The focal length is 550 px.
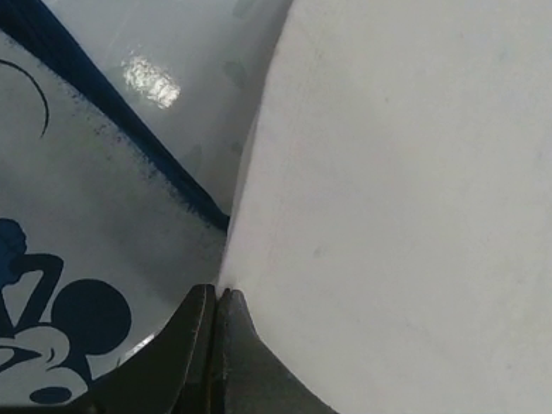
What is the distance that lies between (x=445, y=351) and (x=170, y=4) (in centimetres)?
21.5

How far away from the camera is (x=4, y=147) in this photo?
16.7 cm

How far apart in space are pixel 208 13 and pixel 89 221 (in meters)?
0.089

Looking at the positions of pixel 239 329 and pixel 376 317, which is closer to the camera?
pixel 239 329

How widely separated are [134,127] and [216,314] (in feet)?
0.334

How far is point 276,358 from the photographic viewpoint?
0.312 ft

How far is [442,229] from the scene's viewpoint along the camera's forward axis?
27.2 cm

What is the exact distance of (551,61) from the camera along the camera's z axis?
0.924 feet

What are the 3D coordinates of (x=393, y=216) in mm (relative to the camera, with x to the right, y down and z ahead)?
(53, 5, 256)

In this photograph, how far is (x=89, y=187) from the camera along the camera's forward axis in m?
0.178

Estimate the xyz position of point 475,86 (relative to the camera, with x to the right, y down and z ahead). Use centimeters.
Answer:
(9.3, -5.6, 26.3)

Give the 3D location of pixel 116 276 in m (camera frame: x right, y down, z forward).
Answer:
(-0.055, 0.024, 0.187)

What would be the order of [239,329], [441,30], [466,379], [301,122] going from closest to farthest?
[239,329], [301,122], [441,30], [466,379]

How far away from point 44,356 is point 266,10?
5.93 inches

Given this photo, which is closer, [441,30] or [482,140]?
[441,30]

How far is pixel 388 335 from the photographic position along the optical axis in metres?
0.269

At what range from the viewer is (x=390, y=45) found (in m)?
0.237

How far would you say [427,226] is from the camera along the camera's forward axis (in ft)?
0.875

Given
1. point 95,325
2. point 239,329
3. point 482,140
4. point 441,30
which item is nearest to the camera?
point 239,329

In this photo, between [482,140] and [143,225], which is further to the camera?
[482,140]

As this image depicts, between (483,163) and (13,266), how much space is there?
21.8cm

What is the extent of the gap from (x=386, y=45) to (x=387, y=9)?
0.015m

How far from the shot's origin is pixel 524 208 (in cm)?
29.9
